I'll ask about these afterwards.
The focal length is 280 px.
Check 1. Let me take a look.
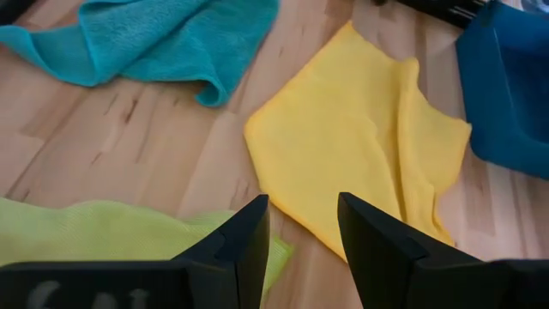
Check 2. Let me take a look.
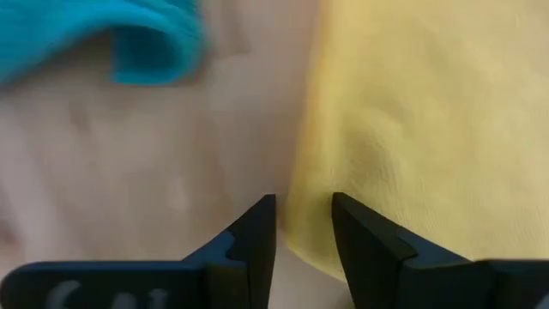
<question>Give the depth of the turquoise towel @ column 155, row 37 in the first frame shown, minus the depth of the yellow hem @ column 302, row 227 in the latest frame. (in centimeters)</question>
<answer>20.1cm</answer>
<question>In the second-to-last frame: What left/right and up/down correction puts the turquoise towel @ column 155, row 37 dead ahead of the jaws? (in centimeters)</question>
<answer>left: 14.6cm; up: 7.6cm</answer>
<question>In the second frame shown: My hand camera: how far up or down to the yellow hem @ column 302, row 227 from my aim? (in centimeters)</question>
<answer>down: 0.6cm</answer>
